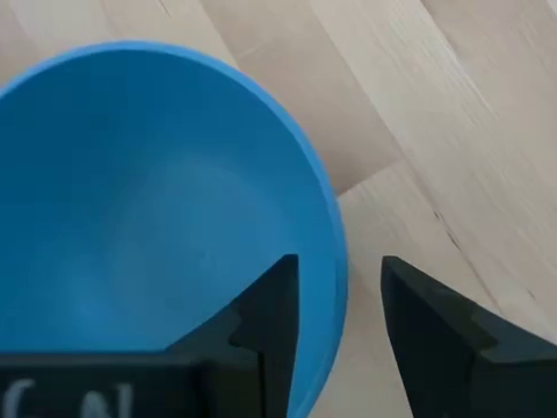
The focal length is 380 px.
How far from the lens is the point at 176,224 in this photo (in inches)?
7.04

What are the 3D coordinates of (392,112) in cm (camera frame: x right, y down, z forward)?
(5.4, -4.6, 17.3)

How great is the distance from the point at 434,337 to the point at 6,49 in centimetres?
26.1

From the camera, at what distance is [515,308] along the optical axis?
0.512 feet

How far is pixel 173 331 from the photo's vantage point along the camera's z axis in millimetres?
175

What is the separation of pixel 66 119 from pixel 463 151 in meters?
0.167

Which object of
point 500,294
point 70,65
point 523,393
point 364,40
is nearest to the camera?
point 523,393

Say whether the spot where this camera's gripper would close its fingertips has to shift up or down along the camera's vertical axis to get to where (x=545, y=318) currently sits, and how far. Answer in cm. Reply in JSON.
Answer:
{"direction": "down", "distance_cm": 3.0}

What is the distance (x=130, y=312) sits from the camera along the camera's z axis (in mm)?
177

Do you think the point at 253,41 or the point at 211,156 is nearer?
the point at 211,156

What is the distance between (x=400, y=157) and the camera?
0.561 ft

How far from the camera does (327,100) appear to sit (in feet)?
0.591

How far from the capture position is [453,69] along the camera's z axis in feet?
0.552

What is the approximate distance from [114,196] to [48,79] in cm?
5.7

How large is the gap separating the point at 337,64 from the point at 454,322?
0.487 feet

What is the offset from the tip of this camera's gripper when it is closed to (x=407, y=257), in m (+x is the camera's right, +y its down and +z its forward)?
(0.039, 0.004, 0.060)

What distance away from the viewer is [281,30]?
0.187 metres

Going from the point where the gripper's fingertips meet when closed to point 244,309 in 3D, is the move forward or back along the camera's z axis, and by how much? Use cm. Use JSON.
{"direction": "back", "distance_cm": 3.6}

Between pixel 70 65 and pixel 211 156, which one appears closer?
pixel 70 65

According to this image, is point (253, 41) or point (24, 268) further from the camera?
point (253, 41)

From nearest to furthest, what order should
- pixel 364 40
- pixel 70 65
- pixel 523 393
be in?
pixel 523 393
pixel 70 65
pixel 364 40

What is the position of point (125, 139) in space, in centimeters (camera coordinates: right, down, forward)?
(-6.4, -2.9, 16.5)

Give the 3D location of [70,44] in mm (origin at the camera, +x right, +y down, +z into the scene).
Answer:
(-112, -89, 212)

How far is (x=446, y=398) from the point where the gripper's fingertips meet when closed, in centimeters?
4.7

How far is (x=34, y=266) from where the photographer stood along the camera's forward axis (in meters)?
0.162

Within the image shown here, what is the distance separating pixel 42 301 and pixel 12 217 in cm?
3.6

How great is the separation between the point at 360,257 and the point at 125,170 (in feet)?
0.372
